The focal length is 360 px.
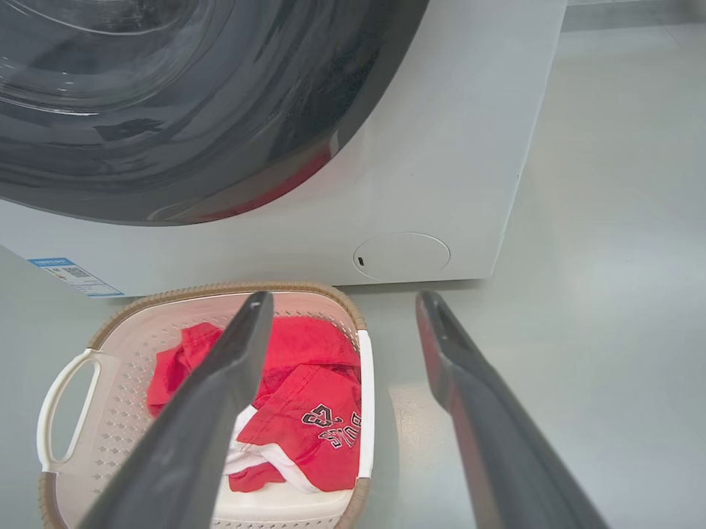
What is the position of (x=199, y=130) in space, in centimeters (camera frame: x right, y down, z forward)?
(-11.4, -9.9, 27.7)

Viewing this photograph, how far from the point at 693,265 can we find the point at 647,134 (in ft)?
0.874

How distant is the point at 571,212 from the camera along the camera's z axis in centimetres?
54.0

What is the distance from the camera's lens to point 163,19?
0.805ft

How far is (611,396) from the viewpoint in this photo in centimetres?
38.7

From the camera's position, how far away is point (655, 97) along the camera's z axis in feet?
2.136

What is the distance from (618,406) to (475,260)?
0.226 metres

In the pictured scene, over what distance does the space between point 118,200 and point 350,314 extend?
0.746ft

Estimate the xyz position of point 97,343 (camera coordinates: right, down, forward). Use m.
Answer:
(-0.262, 0.081, 0.363)

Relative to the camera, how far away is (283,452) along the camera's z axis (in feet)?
1.113

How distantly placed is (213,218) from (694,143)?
0.737m

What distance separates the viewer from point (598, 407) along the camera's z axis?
0.382 m

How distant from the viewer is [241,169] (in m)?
0.294

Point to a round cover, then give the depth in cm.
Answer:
(402,254), 43.4 cm

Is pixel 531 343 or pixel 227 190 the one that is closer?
pixel 227 190

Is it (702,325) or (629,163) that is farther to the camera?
(629,163)

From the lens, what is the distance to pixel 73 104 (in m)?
0.275

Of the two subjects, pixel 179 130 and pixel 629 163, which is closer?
pixel 179 130
